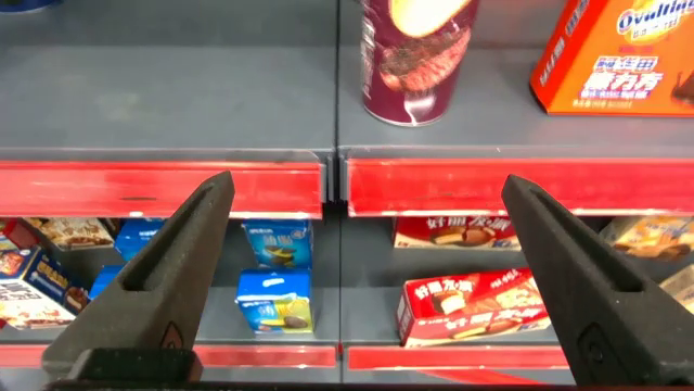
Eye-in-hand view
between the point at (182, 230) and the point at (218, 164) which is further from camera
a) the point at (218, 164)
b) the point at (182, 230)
a
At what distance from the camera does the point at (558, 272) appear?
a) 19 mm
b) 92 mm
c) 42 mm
b
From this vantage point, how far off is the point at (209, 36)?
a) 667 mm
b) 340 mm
b
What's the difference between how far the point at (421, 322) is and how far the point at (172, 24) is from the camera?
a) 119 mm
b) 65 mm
a
